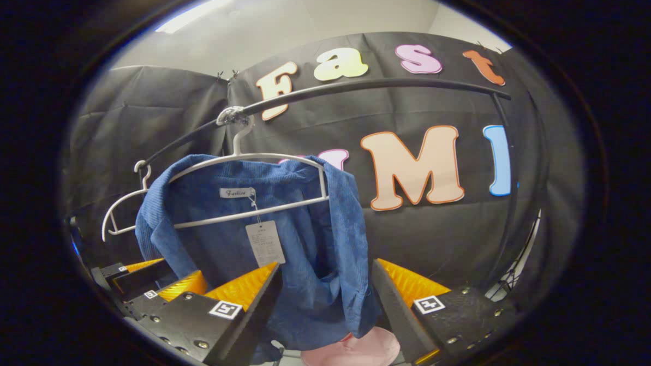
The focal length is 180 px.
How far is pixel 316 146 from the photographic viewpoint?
708 mm

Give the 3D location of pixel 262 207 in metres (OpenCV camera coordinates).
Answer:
(-0.098, 0.041, 0.256)

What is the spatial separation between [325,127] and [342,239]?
1.794 ft

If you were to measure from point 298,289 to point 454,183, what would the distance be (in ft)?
1.937

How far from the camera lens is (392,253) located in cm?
55.6

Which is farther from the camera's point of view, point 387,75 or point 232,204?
point 387,75

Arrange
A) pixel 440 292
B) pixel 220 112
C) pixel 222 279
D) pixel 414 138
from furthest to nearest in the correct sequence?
1. pixel 220 112
2. pixel 414 138
3. pixel 222 279
4. pixel 440 292

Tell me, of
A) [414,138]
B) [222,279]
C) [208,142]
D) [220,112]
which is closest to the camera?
[222,279]

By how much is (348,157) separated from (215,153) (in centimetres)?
66.2

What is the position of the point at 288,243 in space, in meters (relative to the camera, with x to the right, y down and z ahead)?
(-0.060, 0.111, 0.265)

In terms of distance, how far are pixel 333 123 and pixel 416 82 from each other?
0.501 meters

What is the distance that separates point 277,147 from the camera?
30.96 inches

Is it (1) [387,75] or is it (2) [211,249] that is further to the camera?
(1) [387,75]

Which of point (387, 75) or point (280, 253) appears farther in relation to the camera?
point (387, 75)

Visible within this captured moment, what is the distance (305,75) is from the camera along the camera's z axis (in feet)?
2.263

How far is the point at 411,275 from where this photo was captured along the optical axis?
9.8cm

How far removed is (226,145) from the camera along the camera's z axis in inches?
33.38

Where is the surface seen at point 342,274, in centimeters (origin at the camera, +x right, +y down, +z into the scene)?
(3.4, 19.9, 29.4)

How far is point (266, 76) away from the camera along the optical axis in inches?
30.80

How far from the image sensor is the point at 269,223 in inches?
10.04

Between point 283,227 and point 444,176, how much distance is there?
1.776ft

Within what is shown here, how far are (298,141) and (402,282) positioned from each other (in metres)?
0.730

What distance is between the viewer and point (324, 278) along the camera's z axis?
31.2cm
